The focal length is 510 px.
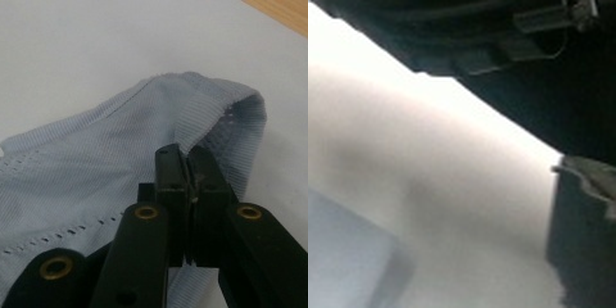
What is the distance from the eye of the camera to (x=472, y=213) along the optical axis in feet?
0.79

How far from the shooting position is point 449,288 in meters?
0.20

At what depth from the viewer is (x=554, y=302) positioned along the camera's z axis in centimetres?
21.7

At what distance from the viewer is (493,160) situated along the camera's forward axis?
0.897 feet

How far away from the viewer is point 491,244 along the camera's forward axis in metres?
0.23

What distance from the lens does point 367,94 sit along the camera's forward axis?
0.28 meters

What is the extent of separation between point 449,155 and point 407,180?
33 mm

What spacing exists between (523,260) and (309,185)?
0.329 ft

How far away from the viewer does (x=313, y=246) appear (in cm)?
19.0

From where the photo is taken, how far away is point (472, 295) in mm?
206

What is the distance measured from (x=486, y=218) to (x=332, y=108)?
9.8cm

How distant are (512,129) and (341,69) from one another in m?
0.10

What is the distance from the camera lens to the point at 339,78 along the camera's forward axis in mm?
282

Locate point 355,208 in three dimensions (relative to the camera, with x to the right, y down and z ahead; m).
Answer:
(-0.047, 0.024, 0.216)

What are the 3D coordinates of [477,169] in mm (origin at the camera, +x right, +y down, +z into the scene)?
(7, 8, 264)

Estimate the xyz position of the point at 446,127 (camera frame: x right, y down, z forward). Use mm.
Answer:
(-9, -15, 282)
